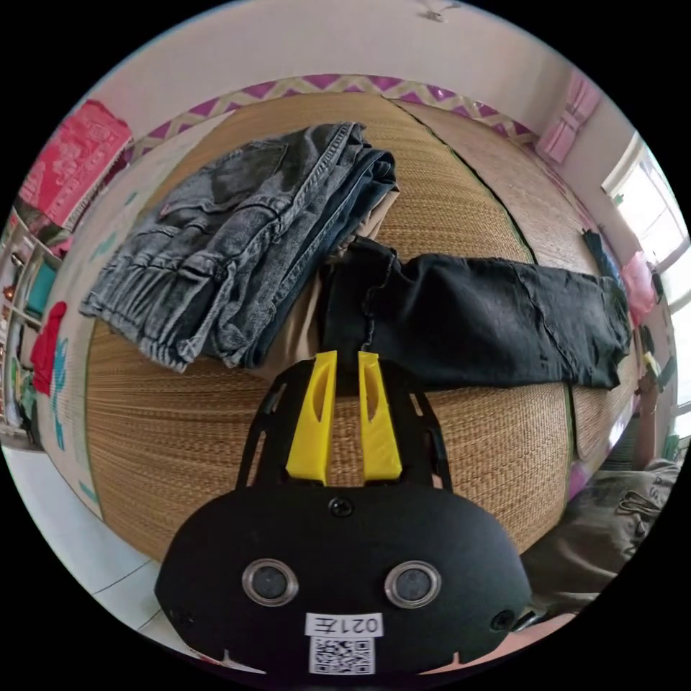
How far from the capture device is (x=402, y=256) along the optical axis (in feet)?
0.88

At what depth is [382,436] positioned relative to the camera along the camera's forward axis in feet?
0.24

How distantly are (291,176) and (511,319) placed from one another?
0.34m

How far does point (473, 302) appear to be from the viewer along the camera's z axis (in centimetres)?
22.7

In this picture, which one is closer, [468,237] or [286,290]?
[286,290]

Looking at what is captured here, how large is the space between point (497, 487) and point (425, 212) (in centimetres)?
45.8

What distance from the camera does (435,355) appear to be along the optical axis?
225mm

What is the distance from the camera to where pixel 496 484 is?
200 mm

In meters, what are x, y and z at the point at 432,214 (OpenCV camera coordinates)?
(0.154, -0.247, 0.296)

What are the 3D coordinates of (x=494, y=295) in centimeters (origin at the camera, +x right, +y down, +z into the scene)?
(21.7, -8.3, 24.7)

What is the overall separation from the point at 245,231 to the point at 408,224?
27.3 cm

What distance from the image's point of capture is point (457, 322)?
22.2 cm

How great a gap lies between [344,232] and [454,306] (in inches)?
6.56

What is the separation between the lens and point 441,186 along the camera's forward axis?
0.32m

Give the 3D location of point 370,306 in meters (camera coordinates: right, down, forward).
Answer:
(0.025, -0.050, 0.219)

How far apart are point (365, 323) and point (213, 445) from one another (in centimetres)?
24.3

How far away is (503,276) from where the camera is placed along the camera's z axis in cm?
25.2

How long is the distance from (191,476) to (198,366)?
0.519 ft

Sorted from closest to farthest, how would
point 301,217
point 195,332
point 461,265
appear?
point 195,332 → point 301,217 → point 461,265

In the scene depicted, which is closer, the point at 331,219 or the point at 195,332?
the point at 195,332

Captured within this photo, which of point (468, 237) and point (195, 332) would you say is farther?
point (468, 237)

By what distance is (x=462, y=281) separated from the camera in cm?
23.4

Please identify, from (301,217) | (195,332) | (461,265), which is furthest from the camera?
(461,265)
